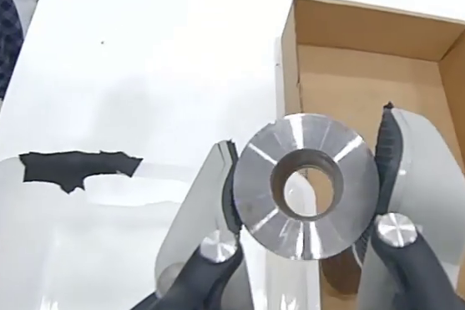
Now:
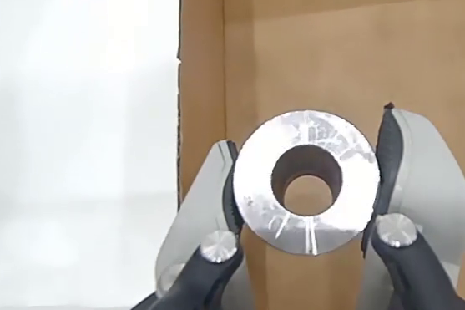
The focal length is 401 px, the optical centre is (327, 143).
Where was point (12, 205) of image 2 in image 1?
[143, 151]
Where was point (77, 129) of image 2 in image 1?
[189, 112]
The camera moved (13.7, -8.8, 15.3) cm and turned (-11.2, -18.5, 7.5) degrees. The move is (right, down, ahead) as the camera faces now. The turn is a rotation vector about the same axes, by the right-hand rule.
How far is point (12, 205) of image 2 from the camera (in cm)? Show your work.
Match in image 1: (143, 151)
Lens distortion: too large to triangulate
Depth by eye ≈ 22.5 cm
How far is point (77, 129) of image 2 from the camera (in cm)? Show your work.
Match in image 1: (189, 112)
Lens distortion: small
Corrected for the turn = (189, 112) rotated by (11.2, 18.5, -7.5) degrees = (314, 44)
Disparity in x = 314 - 77 = 237 px
Pixels from centre = 314 - 327 = -13 px
Depth = (focal length · move right - pixels from centre · move ahead) / disparity = (401 · 13.7 - (-13) · 15.3) / 237 = (5493.7 - (-198.9)) / 237 = 5692.6 / 237 = 24.0 cm
